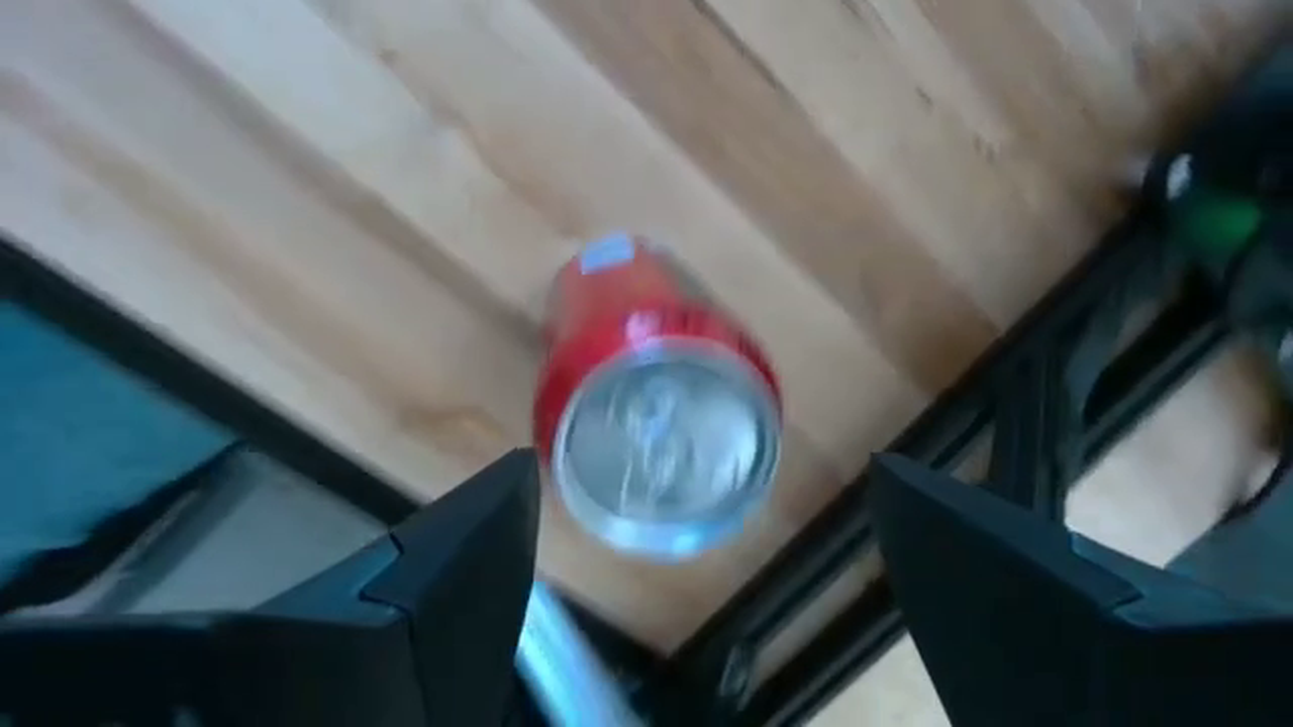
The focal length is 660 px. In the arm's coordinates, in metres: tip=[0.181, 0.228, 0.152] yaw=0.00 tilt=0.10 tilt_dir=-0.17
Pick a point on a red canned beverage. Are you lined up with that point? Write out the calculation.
Red canned beverage: pixel (657, 402)
Spot straight below the gripper: (684, 374)
Offset right in the image ≈ -0.006 m
Offset up in the image ≈ -0.006 m
Image right, in the arm's axes = (cos(yaw), sin(yaw)) = (cos(0.00), sin(0.00)) = (1.000, 0.000)
Image up, in the arm's axes = (-sin(yaw), cos(yaw)) = (0.000, 1.000)
Move = offset right × image right + offset up × image up = -0.006 × (1.000, 0.000) + (-0.006) × (0.000, 1.000) = (-0.006, -0.006) m
New position = tip + move = (0.181, 0.228) + (-0.006, -0.006) = (0.175, 0.222) m
Length of the move = √((-0.006)² + (-0.006)²) = 0.008 m
Lined up (within 0.02 m)? 0.008 < 0.02, so yes
